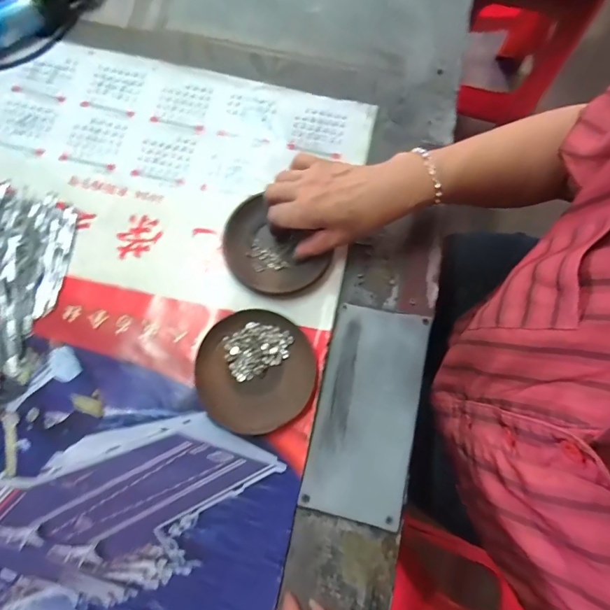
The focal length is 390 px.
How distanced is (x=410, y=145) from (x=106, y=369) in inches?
16.48

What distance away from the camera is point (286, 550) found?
0.357 metres

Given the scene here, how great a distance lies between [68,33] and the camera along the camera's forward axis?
0.501 metres

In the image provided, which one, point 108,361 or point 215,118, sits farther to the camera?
point 215,118

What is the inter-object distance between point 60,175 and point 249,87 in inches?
9.39

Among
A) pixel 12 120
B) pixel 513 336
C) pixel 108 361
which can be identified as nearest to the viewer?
pixel 513 336

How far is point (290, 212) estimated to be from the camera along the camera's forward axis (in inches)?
14.00

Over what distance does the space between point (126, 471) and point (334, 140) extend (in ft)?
1.349

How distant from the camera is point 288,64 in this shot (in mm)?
484

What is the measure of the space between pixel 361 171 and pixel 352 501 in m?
0.303

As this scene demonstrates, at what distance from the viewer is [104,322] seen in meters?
0.404

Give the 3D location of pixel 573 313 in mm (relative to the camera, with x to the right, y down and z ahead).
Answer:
(165, 5, 241)

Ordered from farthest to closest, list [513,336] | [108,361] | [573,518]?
[108,361] → [513,336] → [573,518]

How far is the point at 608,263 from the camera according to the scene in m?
0.234

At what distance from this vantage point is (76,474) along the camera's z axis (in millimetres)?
371

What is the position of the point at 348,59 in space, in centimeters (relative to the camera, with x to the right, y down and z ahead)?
(5.3, -30.3, 48.4)

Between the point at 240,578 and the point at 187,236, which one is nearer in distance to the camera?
the point at 240,578

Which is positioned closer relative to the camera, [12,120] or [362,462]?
[362,462]

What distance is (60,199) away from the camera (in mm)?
431

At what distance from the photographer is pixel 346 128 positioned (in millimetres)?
458

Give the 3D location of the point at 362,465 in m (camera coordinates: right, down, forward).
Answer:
(0.054, 0.151, 0.370)

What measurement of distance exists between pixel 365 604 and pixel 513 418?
23.2 cm

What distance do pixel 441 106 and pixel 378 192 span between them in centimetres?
21.5
